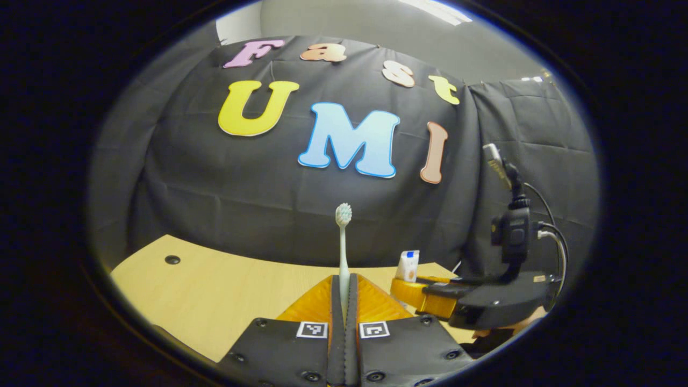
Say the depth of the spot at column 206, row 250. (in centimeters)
The spot at column 206, row 250 sits about 44.9 cm away.
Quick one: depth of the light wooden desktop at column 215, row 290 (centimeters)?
The light wooden desktop at column 215, row 290 sits about 27.8 cm away.
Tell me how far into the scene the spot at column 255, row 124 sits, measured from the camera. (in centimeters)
The depth is 59.4 cm.
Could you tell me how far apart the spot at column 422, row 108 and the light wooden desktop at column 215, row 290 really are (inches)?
My estimate is 48.2 in.
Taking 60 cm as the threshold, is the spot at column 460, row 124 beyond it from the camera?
yes
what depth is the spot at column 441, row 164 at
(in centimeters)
The camera is 79.7 cm from the spot at column 441, row 164.
